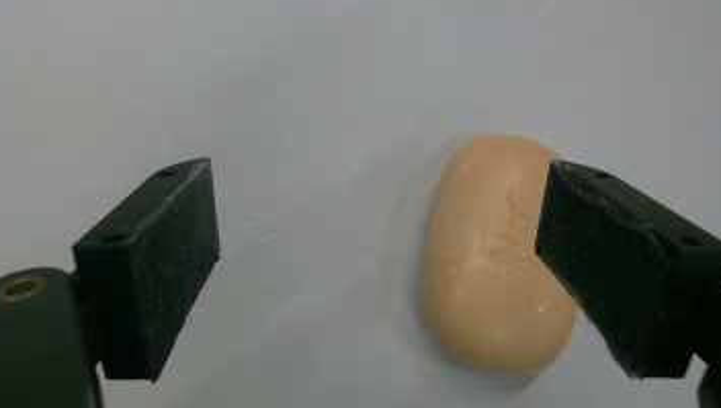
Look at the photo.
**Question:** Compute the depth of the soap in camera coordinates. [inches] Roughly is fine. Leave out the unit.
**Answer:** 6

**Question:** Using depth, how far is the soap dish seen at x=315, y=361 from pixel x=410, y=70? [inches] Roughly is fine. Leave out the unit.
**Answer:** can't see any soap dish

